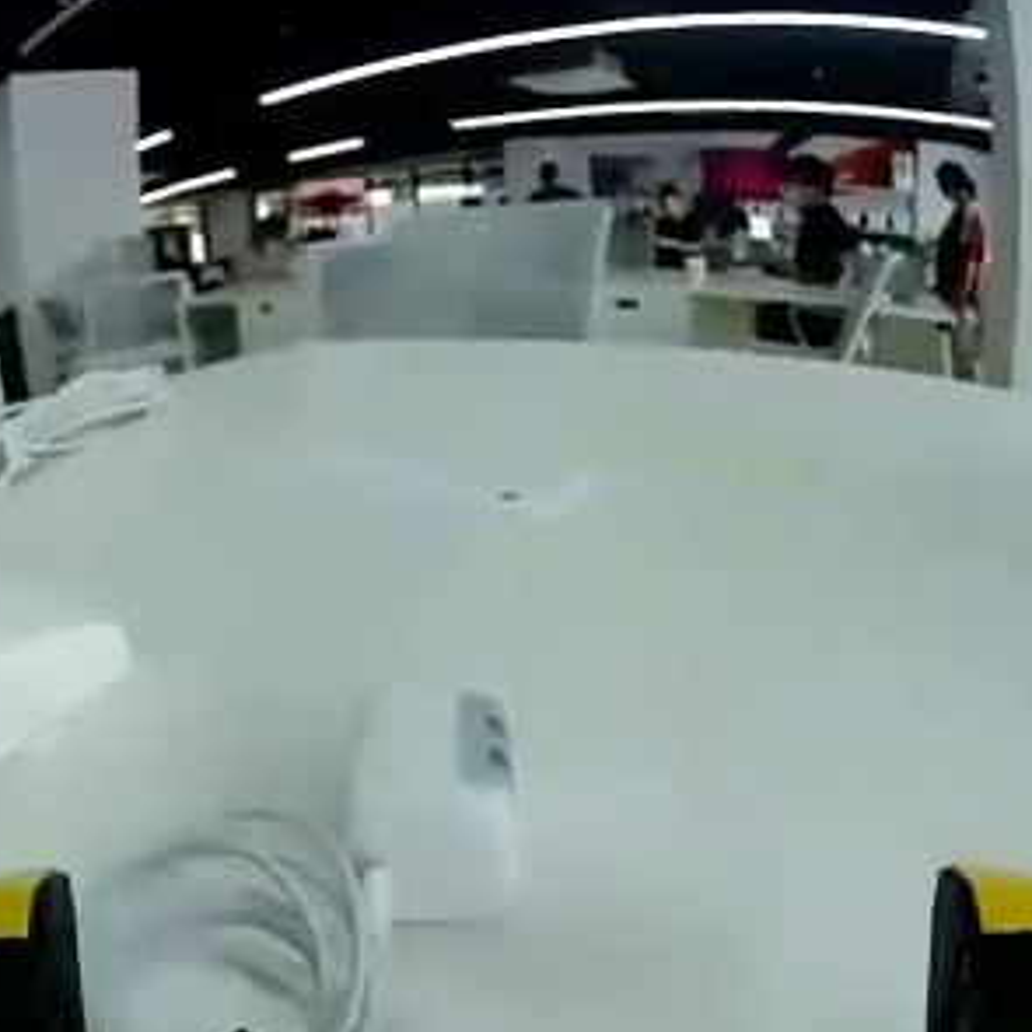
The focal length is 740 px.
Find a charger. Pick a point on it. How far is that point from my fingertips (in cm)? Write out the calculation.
Where the fingertips would meet: at (566, 867), depth ≈ 12.8 cm
Charger: at (442, 792), depth ≈ 13.3 cm
Forward = object depth - fingertip depth = 13.3 - 12.8 = 0.5 cm
Right of the fingertips ≈ -2.3 cm
Down from the fingertips ≈ -1.3 cm
Straight-line distance = √(forward² + right² + down²) = √(0.5² + (-2.3)² + (-1.3)²) = 2.7 cm
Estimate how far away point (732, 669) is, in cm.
22.8
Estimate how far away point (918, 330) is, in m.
1.822
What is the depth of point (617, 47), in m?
4.099
